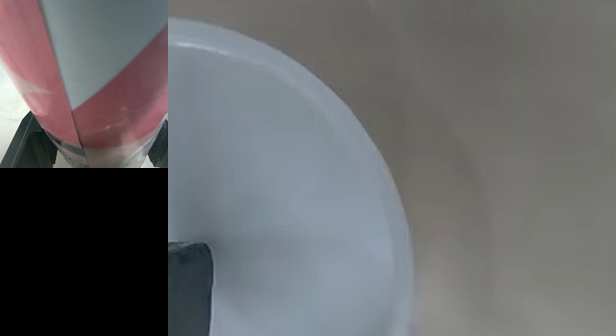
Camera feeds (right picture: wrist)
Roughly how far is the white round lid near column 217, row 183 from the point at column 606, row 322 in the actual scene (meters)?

Approximately 0.061 m.

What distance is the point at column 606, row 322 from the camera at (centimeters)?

The camera is 10.4 cm from the point at column 606, row 322.

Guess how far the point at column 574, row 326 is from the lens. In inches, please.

The camera is 4.1 in from the point at column 574, row 326.

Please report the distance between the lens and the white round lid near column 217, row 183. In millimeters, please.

Maybe 96 mm.

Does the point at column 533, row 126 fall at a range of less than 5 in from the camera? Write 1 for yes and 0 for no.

1

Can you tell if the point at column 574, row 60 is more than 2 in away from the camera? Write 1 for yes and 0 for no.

1

